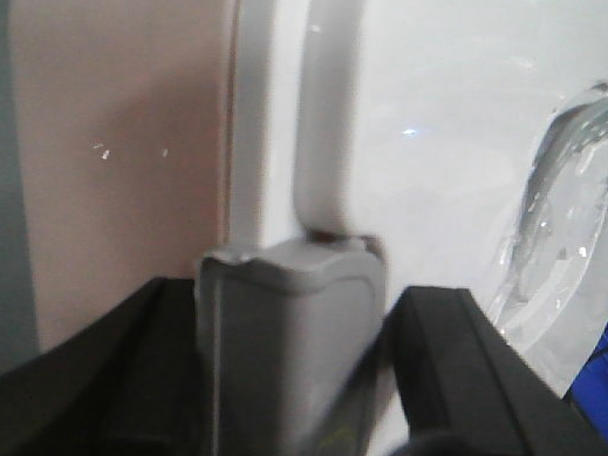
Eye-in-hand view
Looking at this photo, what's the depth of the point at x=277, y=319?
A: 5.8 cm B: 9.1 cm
B: 9.1 cm
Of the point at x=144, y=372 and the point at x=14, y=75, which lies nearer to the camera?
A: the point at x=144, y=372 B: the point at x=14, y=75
A: the point at x=144, y=372
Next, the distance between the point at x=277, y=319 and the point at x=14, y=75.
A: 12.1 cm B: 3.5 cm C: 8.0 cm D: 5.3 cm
C: 8.0 cm
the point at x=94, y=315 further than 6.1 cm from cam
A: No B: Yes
B: Yes
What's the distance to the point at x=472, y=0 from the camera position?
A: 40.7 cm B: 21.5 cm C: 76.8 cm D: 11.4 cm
D: 11.4 cm
